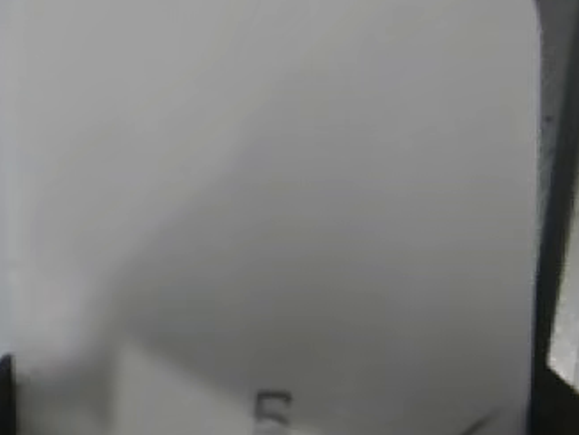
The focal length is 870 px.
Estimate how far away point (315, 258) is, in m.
0.096
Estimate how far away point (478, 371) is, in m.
0.097
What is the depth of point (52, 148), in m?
0.095
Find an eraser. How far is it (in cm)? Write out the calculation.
Location: (272, 187)
Opposite edges: (15, 294), (532, 297)
Span in pixels = √((532 - 15)² + (297 - 294)²) = 517 px
Real span ≈ 5.8 cm
Depth = focal length · real span / span in pixels = 870 · 5.8 / 517 = 9.8 cm
